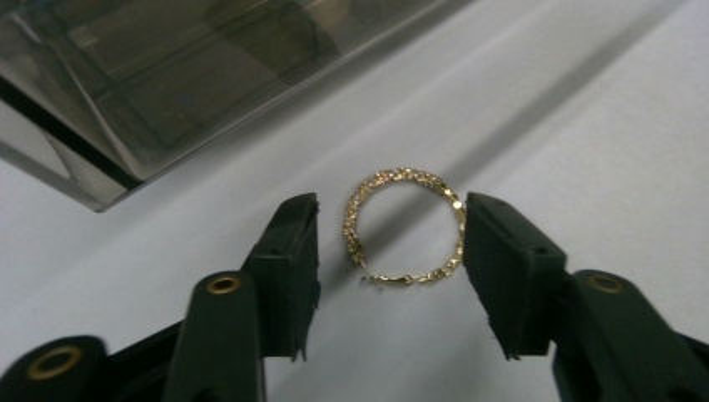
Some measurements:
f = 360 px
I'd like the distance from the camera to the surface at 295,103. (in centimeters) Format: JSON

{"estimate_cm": 15.5}

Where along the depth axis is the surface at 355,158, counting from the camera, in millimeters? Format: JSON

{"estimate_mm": 142}

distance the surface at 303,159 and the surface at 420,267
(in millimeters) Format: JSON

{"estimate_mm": 61}

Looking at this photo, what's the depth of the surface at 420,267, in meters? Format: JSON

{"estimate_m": 0.124}

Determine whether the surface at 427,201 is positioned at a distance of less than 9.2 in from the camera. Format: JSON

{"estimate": true}

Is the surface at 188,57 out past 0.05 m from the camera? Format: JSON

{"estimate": true}

